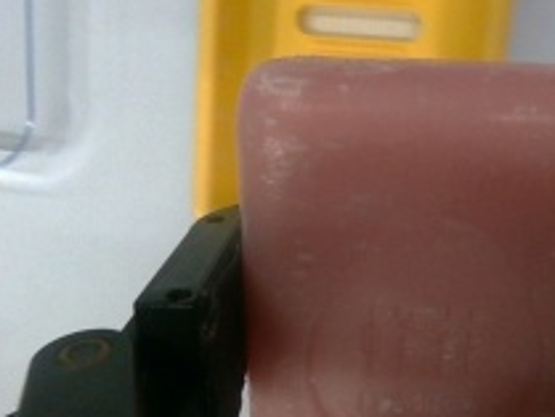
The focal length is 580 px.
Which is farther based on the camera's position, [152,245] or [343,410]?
[152,245]

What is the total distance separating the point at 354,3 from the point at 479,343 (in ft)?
0.50

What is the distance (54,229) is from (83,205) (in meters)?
0.02

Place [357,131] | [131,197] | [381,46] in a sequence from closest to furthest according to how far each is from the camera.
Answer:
[357,131], [381,46], [131,197]

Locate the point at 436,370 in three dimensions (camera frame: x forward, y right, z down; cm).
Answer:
(6.9, 2.0, 2.0)

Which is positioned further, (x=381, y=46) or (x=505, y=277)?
(x=381, y=46)

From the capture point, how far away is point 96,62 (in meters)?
0.23

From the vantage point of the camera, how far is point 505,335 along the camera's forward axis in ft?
0.22

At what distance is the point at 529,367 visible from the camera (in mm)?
68

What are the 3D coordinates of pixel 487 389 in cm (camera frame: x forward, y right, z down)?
(6.8, 2.6, 2.2)

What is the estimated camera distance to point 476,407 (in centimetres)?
6.9

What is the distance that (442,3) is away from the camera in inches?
7.30

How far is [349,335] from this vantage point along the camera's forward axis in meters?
0.07

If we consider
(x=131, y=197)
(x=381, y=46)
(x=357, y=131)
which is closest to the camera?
(x=357, y=131)

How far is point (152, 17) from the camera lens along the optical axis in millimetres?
223

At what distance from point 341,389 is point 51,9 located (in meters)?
0.21

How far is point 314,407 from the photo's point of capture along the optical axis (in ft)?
0.24

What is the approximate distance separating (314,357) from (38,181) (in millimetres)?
202

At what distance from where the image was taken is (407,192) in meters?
0.07

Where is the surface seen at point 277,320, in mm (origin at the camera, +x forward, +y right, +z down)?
(78, 0, 15)

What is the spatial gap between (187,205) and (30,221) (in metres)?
0.07

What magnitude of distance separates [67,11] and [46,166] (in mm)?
60

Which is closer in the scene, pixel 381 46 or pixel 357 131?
pixel 357 131
